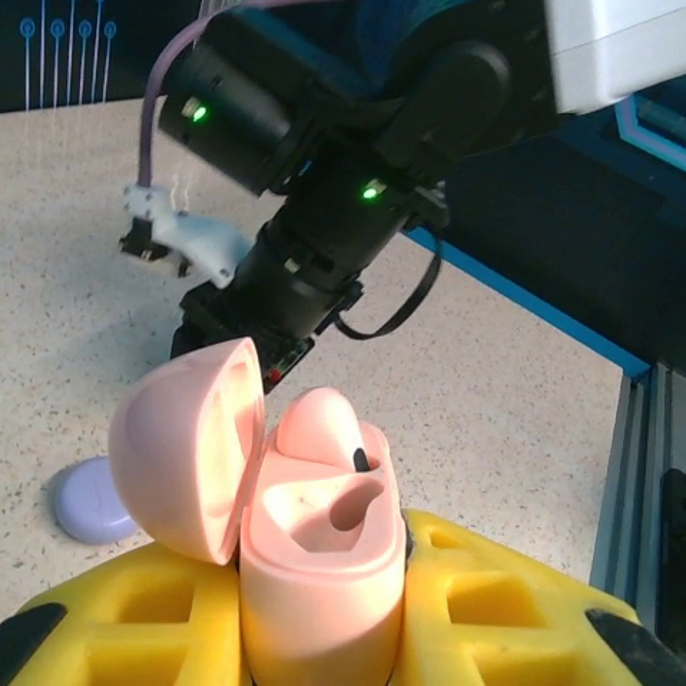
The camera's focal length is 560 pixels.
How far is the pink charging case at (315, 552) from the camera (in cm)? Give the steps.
Actual size: about 4.5 cm
Opposite edges: (172, 362), (394, 657)
Size in pixels = sqrt((394 - 172)^2 + (657 - 362)^2) = 369 px
Distance = focal length * actual size / size in pixels = 560 * 4.5 / 369 = 6.8 cm
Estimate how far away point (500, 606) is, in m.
0.067
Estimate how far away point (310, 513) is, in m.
0.074
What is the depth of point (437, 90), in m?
0.214
